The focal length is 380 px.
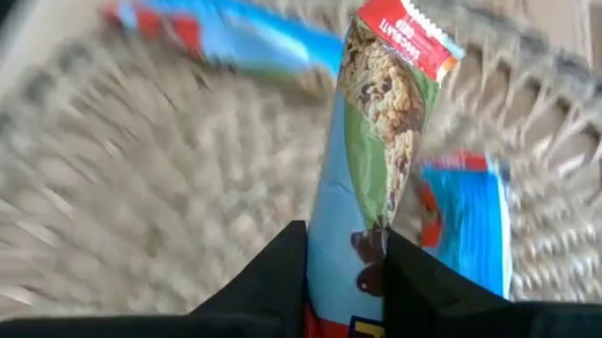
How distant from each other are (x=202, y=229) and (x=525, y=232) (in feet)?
0.474

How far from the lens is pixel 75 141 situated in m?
0.180

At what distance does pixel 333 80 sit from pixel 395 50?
0.080 metres

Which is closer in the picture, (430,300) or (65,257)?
(430,300)

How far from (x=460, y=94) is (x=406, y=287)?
151mm

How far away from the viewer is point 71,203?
0.557 feet

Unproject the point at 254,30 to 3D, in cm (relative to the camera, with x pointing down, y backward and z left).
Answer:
(-6.4, -17.2, 2.2)

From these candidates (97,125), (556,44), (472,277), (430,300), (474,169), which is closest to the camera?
(430,300)

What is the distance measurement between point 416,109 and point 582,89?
0.531ft

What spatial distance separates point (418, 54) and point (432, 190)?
82 millimetres

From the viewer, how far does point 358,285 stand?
8.2cm

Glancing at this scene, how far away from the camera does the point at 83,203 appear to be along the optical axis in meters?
0.170

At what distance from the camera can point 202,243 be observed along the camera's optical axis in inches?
6.45

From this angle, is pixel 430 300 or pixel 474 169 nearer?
pixel 430 300

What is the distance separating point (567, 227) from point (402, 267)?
140 mm

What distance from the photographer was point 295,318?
7.2cm

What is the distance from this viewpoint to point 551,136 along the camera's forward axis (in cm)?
18.6

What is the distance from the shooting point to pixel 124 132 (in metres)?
0.182

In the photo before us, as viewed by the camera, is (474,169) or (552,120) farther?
(552,120)

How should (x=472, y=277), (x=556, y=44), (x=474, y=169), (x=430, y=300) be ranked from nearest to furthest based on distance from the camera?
(x=430, y=300) → (x=472, y=277) → (x=474, y=169) → (x=556, y=44)

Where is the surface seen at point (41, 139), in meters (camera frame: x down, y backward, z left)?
(-0.014, -0.179, 0.126)

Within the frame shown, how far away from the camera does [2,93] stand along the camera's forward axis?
0.189m

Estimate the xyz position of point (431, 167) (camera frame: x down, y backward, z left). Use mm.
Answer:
(-1, -164, -57)
